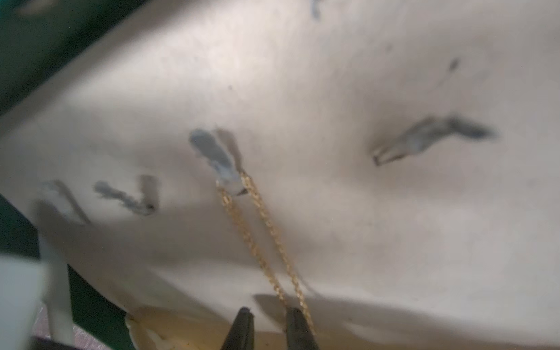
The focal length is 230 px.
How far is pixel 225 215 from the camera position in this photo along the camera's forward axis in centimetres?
8.9

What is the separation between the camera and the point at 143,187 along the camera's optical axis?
0.283 ft

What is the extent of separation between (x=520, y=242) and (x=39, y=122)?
0.494 ft

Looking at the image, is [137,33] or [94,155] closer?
[137,33]

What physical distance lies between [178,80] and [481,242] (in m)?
0.10

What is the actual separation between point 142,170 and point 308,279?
80 mm

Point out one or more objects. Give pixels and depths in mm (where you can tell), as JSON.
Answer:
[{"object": "thin gold jewelry chain", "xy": [279, 245]}, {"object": "hook", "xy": [221, 161], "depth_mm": 74}]

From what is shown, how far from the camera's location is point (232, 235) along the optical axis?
96mm

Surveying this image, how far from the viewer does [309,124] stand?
0.06 m

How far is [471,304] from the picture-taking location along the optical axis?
9.0 cm

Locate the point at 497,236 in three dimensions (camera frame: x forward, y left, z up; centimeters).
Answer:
(7.0, -6.4, -1.7)

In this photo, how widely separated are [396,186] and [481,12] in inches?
1.54

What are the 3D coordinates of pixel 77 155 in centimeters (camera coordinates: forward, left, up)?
(7.8, 7.2, 0.6)

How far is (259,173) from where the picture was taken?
7.5 cm

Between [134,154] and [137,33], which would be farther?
[134,154]

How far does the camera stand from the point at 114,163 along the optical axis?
0.263 ft

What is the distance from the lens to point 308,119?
0.06 m

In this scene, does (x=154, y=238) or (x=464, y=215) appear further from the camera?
(x=154, y=238)
